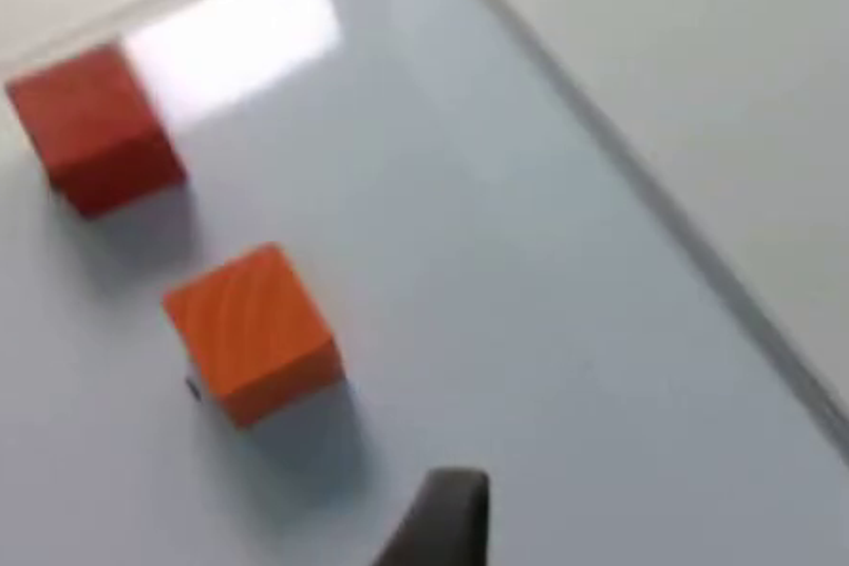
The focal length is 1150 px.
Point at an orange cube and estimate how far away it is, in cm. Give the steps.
Location: (255, 333)
Edges: (220, 268), (289, 401)
Span in pixels = sqrt((289 - 220)**2 + (401 - 268)**2) = 150 px
Physical span ~ 5.9 cm
Distance from the camera = focal length * physical span / span in pixels = 1150 * 5.9 / 150 = 45.2 cm
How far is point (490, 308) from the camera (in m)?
0.490
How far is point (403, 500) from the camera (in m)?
0.455
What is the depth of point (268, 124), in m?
0.514
